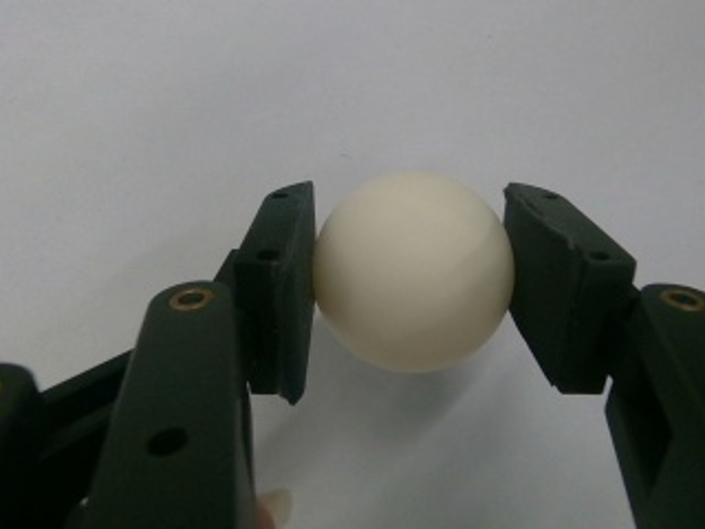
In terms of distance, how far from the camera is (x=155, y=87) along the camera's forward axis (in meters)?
0.154

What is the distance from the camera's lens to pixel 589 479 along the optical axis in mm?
116

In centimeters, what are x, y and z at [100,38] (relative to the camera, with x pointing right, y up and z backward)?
(-8.3, 7.4, -16.1)

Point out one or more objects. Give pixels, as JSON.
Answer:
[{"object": "cream-white ball", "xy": [413, 270]}]

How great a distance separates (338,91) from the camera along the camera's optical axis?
6.17 inches

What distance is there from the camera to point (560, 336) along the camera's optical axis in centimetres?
8.5

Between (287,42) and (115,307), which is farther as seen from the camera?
(287,42)

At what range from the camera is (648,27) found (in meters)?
0.177

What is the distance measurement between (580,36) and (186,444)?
0.189 meters

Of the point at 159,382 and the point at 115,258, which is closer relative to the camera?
the point at 159,382

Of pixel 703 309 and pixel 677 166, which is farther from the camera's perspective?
pixel 677 166

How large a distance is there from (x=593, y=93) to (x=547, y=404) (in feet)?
0.362

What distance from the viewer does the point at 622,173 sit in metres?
0.151

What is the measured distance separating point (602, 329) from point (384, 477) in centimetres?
6.2

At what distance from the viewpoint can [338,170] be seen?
14.5cm

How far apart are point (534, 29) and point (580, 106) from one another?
0.037 metres

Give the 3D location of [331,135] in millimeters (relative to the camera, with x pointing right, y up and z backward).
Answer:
(-6, 40, -150)

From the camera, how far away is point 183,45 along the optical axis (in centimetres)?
16.1
